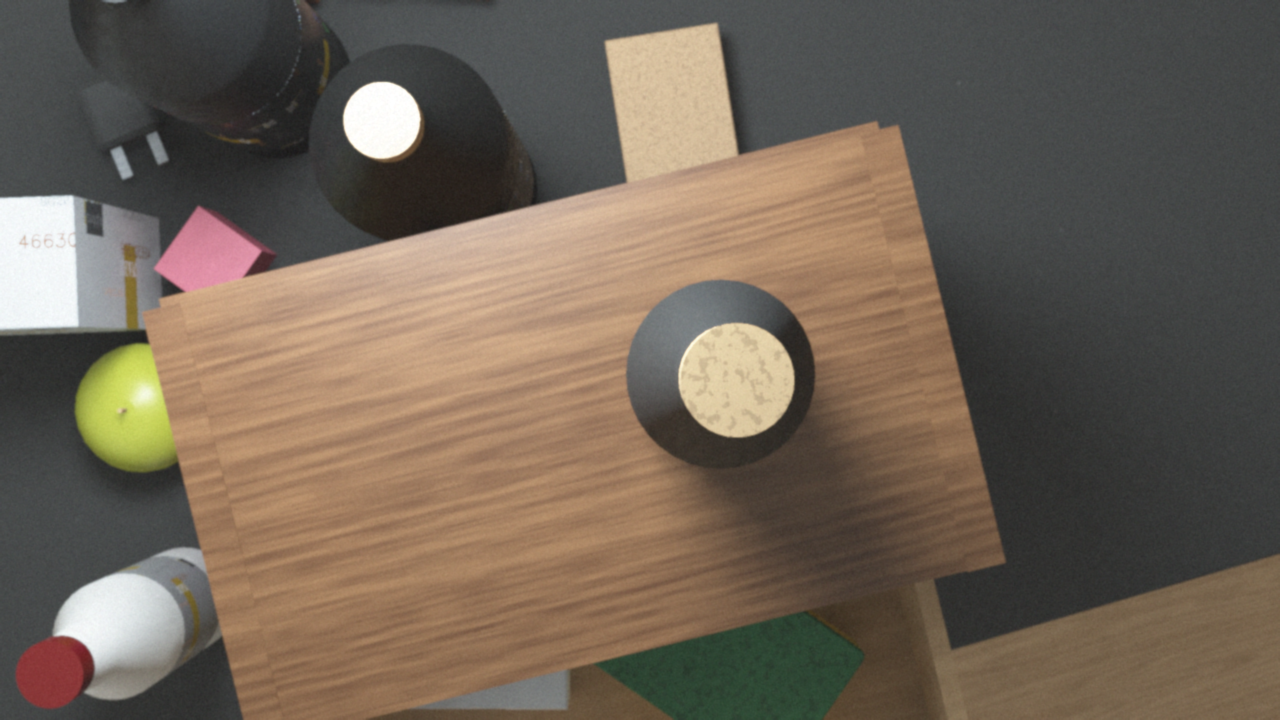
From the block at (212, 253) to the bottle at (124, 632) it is 9 inches.
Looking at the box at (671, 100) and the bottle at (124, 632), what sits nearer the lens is the bottle.
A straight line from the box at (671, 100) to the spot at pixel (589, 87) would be 2 inches long.
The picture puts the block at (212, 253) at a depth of 38 inches.
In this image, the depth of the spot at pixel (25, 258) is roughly 34 inches.
